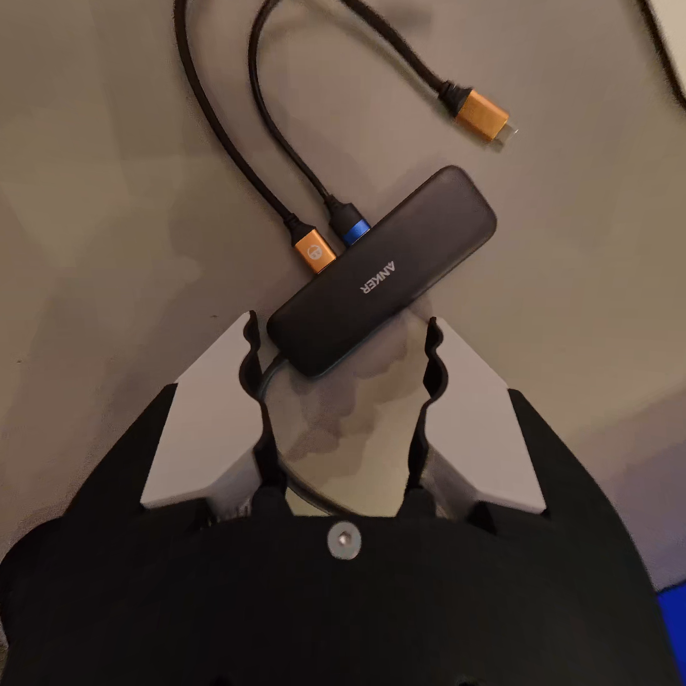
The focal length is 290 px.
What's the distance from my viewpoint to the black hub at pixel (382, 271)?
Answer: 0.14 m
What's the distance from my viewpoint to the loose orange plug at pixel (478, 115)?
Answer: 0.13 m
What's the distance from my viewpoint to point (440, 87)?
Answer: 0.13 m
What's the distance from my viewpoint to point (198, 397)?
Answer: 0.08 m
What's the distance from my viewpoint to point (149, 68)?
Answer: 0.13 m
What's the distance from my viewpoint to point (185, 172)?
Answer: 0.14 m
